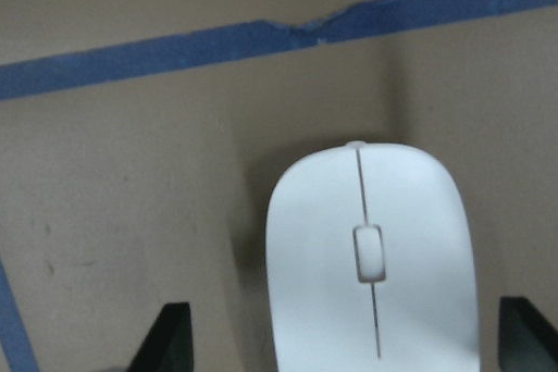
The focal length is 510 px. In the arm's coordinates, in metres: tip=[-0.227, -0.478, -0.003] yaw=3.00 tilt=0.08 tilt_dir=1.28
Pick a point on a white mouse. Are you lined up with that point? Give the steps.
White mouse: at (371, 259)
Spot straight below the gripper: (341, 310)
Offset right in the picture ≈ 0.007 m
Offset up in the picture ≈ 0.026 m
Picture right, in the arm's axes = (cos(yaw), sin(yaw)) = (cos(3.00), sin(3.00)) = (-0.990, 0.141)
Picture up, in the arm's axes = (-sin(yaw), cos(yaw)) = (-0.141, -0.990)
Move = offset right × picture right + offset up × picture up = 0.007 × (-0.990, 0.141) + 0.026 × (-0.141, -0.990) = (-0.011, -0.025) m
Goal = tip + move = (-0.227, -0.478) + (-0.011, -0.025) = (-0.238, -0.503) m
Length of the move = √((-0.011)² + (-0.025)²) = 0.027 m
Lined up (within 0.02 m)? 0.027 ≥ 0.02, so no
